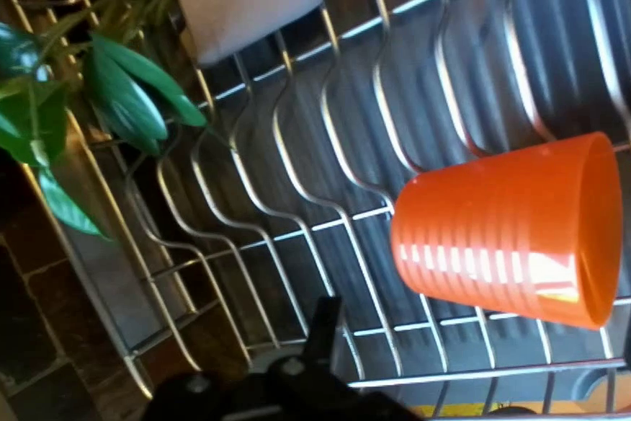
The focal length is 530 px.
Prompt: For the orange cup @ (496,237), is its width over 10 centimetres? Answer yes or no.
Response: No

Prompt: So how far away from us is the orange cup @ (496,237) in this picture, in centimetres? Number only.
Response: 19.7

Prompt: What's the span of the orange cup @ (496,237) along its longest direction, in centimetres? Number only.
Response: 9.5

